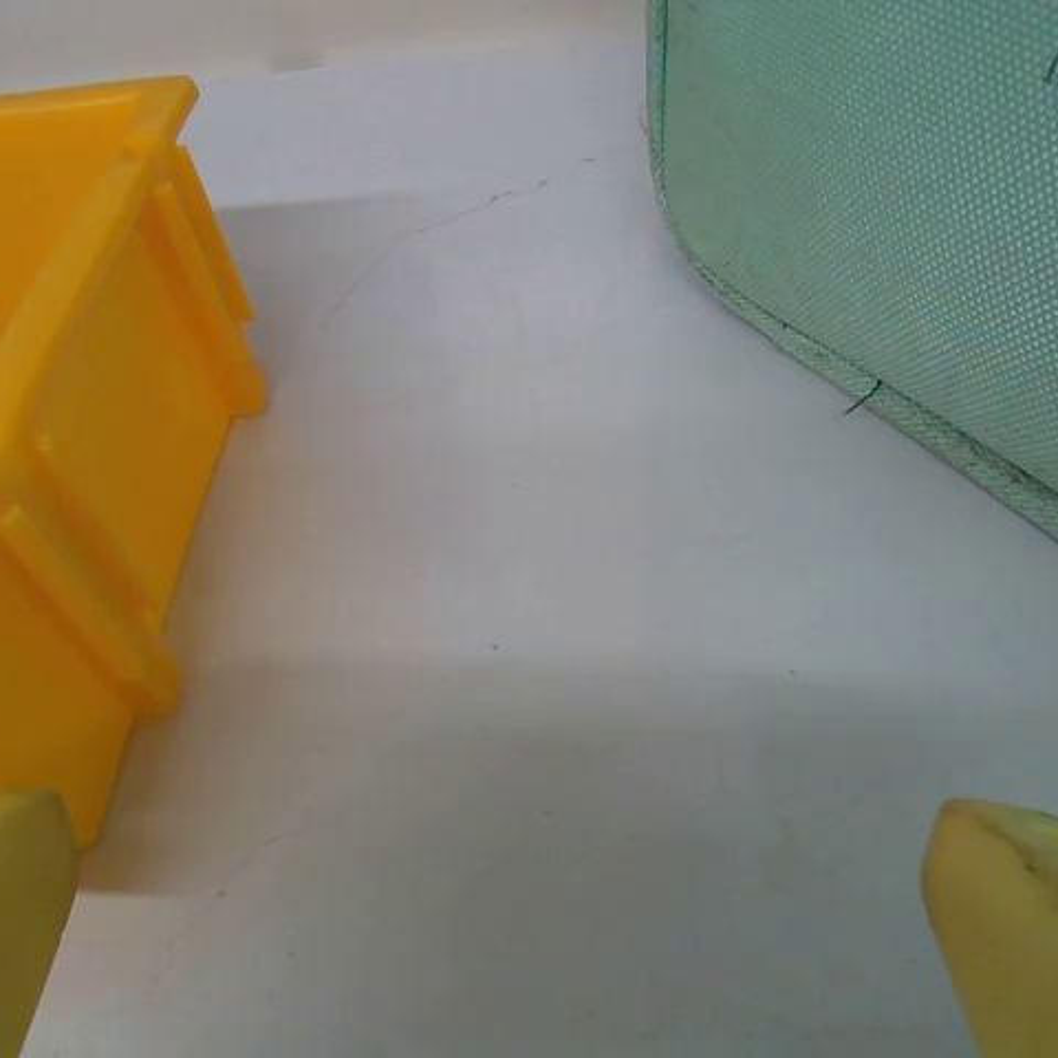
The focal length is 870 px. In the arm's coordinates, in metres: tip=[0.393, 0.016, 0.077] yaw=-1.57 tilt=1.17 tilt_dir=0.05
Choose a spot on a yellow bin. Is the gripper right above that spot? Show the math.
Yellow bin: pixel (9, 486)
Going straight down, the gripper lands at: (542, 979)
Offset right in the image ≈ -0.073 m
Offset up in the image ≈ 0.052 m
Image right, in the arm's axes = (cos(yaw), sin(yaw)) = (cos(-1.57), sin(-1.57)) = (0.001, -1.000)
Image up, in the arm's axes = (-sin(yaw), cos(yaw)) = (1.000, 0.001)
Move = offset right × image right + offset up × image up = -0.073 × (0.001, -1.000) + 0.052 × (1.000, 0.001) = (0.052, 0.073) m
Goal = tip + move = (0.393, 0.016) + (0.052, 0.073) = (0.445, 0.089) m
Distance to move = √(0.052² + 0.073²) = 0.090 m
Lined up (within 0.02 m)? 0.090 ≥ 0.02, so no
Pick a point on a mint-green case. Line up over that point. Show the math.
Mint-green case: pixel (935, 265)
Going straight down, the gripper lands at: (542, 979)
Offset right in the image ≈ 0.086 m
Offset up in the image ≈ 0.119 m
Image right, in the arm's axes = (cos(yaw), sin(yaw)) = (cos(-1.57), sin(-1.57)) = (0.001, -1.000)
Image up, in the arm's axes = (-sin(yaw), cos(yaw)) = (1.000, 0.001)
Move = offset right × image right + offset up × image up = 0.086 × (0.001, -1.000) + 0.119 × (1.000, 0.001) = (0.119, -0.086) m
Goal = tip + move = (0.393, 0.016) + (0.119, -0.086) = (0.512, -0.070) m
Distance to move = √(0.119² + (-0.086)²) = 0.147 m
Already lined up (within 0.02 m)? 0.147 ≥ 0.02, so no
